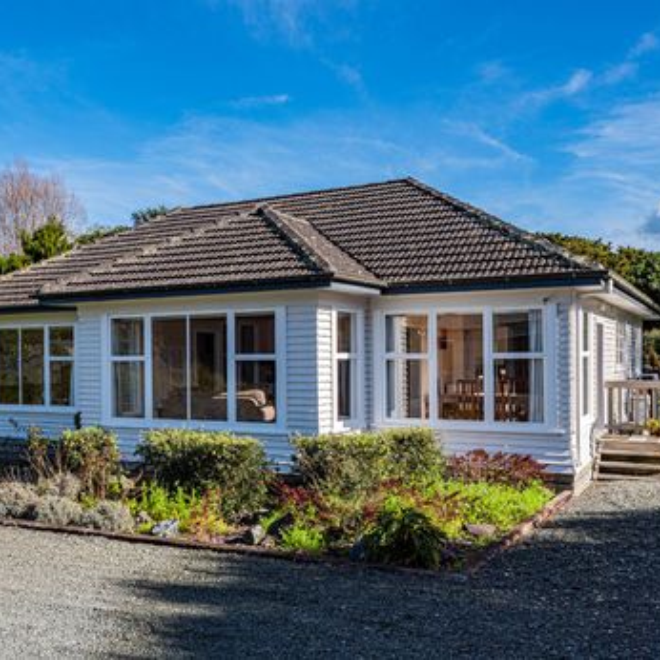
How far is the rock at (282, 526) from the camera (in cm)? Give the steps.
Endpoints: (269, 535), (292, 514)
Real size ~ 36.7 cm
Apparent size = sqrt((292 - 269)**2 + (535 - 514)**2) = 31 px
Focal length ~ 810 px
Distance = focal length * real size / apparent size = 810 * 36.7 / 31 = 958.9 cm
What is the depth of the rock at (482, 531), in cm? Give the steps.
Endpoints: (466, 530), (496, 531)
Real size ~ 33.3 cm
Apparent size = sqrt((496 - 466)**2 + (531 - 530)**2) = 30 px
Distance = focal length * real size / apparent size = 810 * 33.3 / 30 = 899.1 cm
